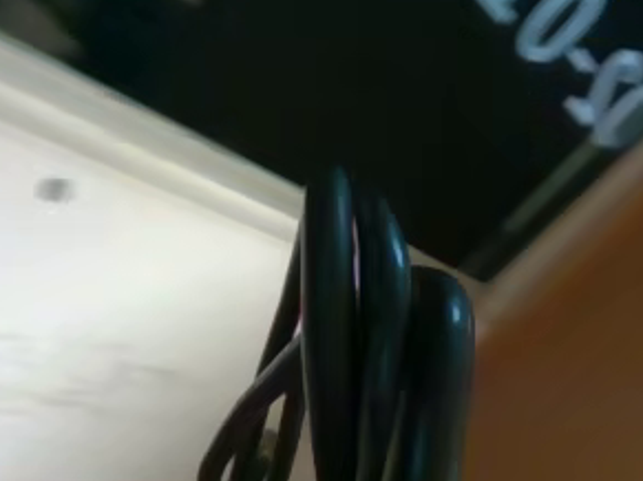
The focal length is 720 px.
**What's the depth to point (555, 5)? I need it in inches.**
25.3 in or so.

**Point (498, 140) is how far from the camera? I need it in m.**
0.738 m.

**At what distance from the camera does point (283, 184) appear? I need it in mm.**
Approximately 654 mm.

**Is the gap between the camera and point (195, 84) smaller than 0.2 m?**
no

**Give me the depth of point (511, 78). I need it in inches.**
The camera is 27.0 in from point (511, 78).

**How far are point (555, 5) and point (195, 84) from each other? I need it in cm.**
Estimated: 33.1 cm.

